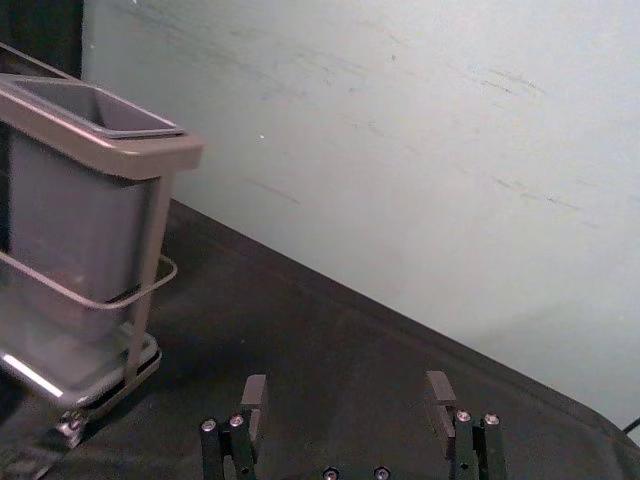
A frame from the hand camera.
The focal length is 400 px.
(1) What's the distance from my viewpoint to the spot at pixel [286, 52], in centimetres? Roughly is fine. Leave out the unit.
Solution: 67
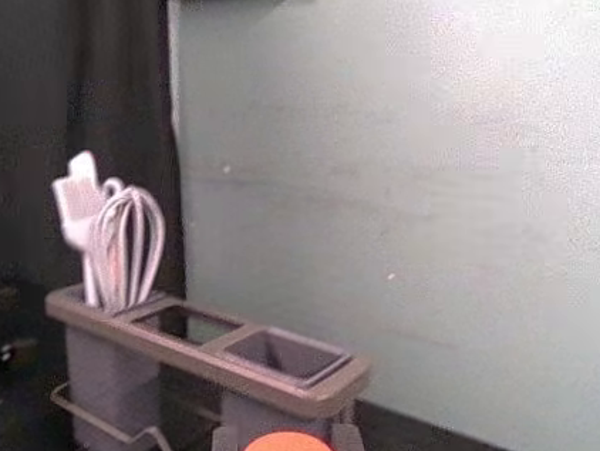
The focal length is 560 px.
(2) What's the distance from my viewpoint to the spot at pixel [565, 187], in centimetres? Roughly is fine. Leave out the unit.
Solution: 72
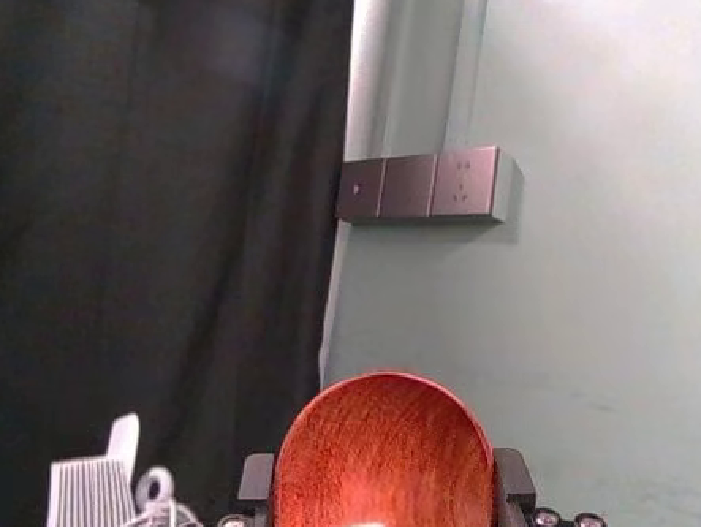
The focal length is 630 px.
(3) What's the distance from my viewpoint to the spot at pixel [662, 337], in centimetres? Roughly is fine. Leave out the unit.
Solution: 62
